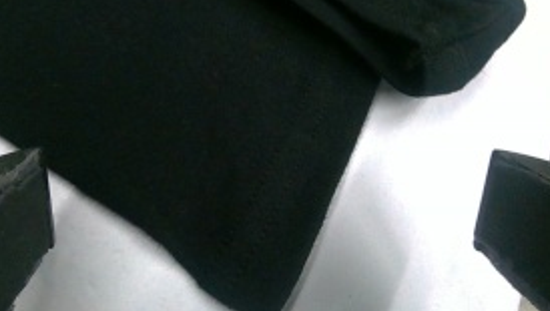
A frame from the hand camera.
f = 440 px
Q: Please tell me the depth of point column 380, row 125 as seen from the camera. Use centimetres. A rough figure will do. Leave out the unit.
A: 13
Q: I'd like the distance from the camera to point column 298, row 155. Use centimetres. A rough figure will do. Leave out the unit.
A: 12
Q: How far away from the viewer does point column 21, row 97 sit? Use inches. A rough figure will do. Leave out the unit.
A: 4
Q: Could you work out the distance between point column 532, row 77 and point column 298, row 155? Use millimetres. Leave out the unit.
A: 99
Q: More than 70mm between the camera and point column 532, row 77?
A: yes
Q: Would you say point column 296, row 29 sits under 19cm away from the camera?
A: yes
